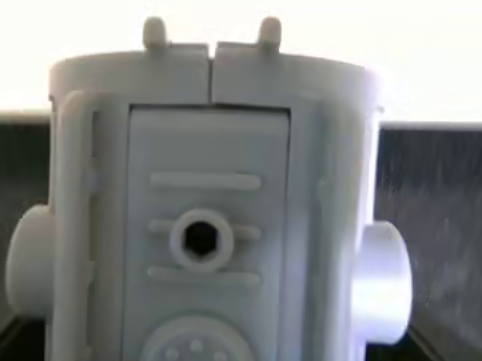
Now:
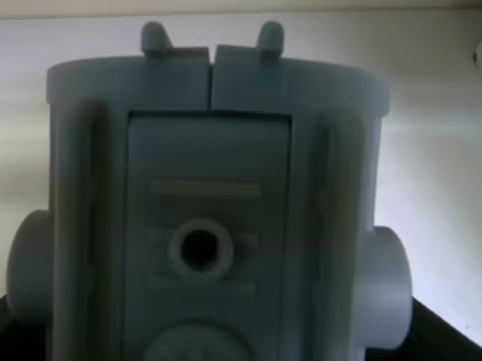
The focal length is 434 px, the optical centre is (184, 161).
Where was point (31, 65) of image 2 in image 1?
out of view
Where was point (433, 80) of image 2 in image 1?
out of view
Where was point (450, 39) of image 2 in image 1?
out of view
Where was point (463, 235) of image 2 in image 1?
out of view
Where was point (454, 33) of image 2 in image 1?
out of view
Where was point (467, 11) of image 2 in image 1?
out of view
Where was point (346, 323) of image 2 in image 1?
on the gripper
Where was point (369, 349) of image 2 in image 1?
on the gripper
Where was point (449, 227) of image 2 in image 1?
out of view
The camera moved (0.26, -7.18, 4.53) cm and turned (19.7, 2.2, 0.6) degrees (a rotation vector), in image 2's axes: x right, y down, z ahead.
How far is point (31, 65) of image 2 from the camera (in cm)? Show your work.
Match in image 1: out of view, so can't triangulate
Depth ≈ 17.5 cm
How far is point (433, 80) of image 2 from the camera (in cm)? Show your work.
Match in image 1: out of view, so can't triangulate
Depth ≈ 15.8 cm
